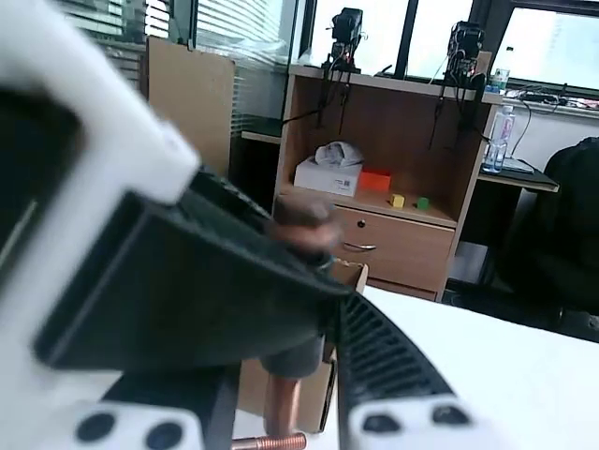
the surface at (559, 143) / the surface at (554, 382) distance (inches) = 61.1
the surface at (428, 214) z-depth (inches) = 45.9
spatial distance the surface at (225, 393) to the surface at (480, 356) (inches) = 13.4
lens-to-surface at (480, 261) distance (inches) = 75.1
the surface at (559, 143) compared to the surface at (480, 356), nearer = surface at (480, 356)
